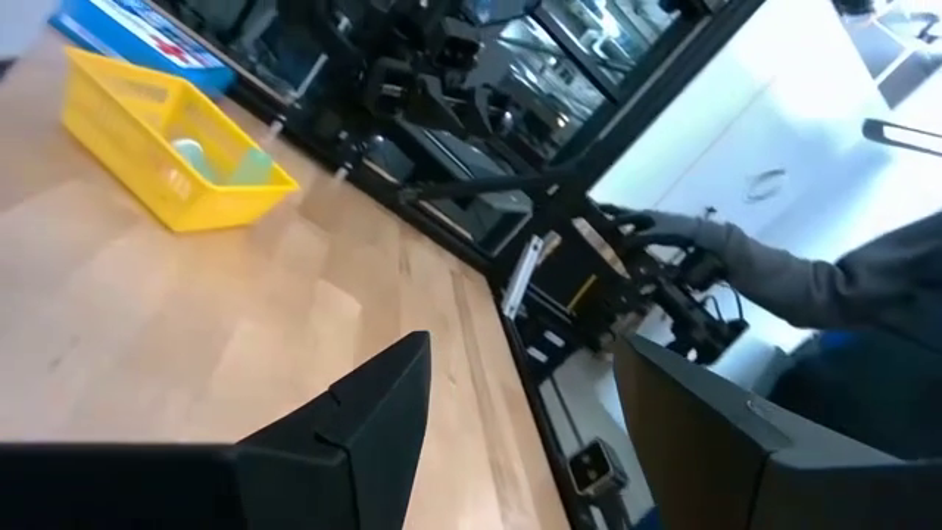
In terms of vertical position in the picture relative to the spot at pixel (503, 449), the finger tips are further up.
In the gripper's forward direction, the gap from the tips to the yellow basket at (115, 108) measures 23.7 cm.
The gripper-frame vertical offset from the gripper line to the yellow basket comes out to 5.0 cm up.
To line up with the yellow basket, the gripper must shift left.
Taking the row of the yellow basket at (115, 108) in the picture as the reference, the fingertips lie below it.
